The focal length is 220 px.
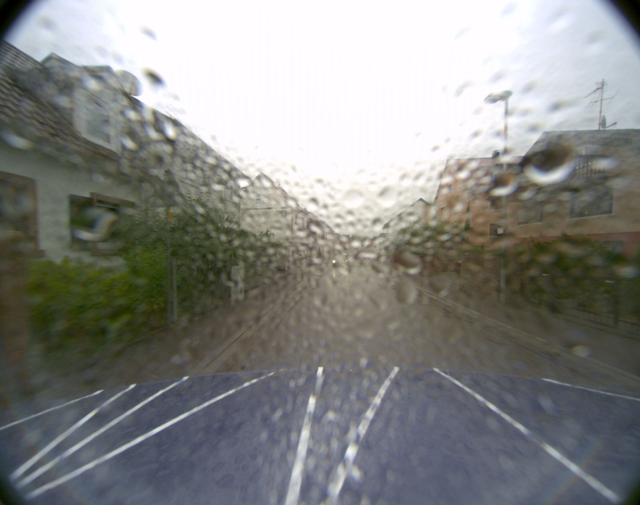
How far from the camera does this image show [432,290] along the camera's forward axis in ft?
32.2

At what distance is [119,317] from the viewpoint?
379cm

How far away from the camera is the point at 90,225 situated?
17.9ft

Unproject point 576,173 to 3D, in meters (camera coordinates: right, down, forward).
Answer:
(12.53, -4.00, 11.02)

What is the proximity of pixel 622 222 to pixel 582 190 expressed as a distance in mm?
2594

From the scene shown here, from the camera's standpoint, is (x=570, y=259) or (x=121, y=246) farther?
(x=570, y=259)

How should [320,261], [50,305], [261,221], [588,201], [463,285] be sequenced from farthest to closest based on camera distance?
[320,261] → [261,221] → [588,201] → [463,285] → [50,305]

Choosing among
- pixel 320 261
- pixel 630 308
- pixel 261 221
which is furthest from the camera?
pixel 320 261

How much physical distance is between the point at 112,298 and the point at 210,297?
319 cm

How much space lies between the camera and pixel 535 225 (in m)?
15.0

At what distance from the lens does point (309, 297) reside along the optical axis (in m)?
8.61

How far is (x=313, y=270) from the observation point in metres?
21.7

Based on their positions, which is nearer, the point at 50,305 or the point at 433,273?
the point at 50,305

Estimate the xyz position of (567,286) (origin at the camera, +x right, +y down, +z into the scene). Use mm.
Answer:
(7562, 979, 6900)

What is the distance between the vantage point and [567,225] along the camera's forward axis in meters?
12.9

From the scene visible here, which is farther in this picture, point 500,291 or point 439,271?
point 439,271

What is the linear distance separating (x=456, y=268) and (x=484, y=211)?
45.8ft

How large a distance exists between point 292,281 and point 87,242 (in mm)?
9060

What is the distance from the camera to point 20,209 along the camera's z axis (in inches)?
164

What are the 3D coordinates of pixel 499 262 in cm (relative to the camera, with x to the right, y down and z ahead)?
(568, 23, 715)

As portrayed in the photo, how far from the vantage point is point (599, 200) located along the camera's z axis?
1137 cm

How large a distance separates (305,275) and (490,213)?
20535 millimetres

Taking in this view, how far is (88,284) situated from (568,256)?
433 inches
